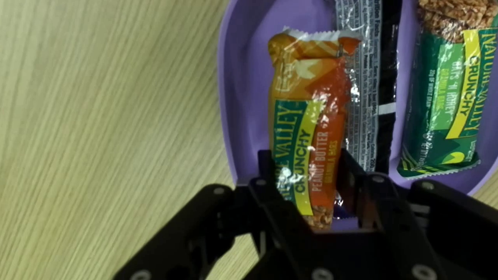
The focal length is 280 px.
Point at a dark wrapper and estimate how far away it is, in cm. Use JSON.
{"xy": [367, 89], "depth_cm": 17.1}
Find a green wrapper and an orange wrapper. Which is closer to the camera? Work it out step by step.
Green wrapper: at (446, 101), depth: about 17.6 cm
Orange wrapper: at (309, 124), depth: about 14.3 cm
Comparison: 14.3 < 17.6
Answer: orange wrapper
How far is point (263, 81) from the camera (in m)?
0.19
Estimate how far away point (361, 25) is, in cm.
15.9
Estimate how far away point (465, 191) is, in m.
0.20
